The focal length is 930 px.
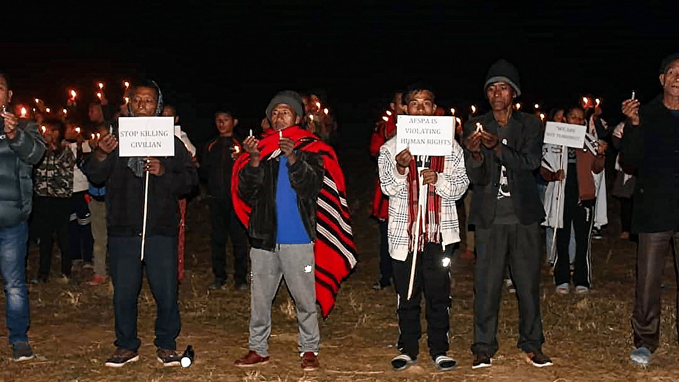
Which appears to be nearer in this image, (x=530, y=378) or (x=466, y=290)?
(x=530, y=378)

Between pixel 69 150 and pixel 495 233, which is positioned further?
pixel 69 150

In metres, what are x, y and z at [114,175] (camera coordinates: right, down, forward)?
(-1.87, -0.13, 7.70)

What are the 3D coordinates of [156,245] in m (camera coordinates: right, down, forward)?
(-1.53, 0.46, 7.71)

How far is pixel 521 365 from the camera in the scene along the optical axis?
7961 mm

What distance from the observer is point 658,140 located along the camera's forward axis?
7773 mm

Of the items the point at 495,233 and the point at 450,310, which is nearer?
the point at 495,233

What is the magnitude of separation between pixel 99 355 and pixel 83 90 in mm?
28698

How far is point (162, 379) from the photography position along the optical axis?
24.7ft

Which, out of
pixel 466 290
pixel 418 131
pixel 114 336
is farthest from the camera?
pixel 466 290

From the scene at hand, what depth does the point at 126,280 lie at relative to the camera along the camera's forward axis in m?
7.71

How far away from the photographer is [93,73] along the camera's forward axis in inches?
1524

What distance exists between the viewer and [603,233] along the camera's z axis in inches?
653

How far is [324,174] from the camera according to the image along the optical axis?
778cm

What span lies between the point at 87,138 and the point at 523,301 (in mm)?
7141

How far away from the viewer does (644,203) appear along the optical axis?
26.0 ft

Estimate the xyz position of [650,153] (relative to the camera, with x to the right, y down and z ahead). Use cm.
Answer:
(263, -32, 783)

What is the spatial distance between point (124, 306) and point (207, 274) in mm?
5183

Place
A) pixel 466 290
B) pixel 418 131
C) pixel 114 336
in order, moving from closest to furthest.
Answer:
pixel 418 131 → pixel 114 336 → pixel 466 290

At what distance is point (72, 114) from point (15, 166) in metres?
4.92

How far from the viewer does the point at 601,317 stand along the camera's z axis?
991 cm

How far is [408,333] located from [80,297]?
4.92 metres

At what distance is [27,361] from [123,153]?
2.16 m
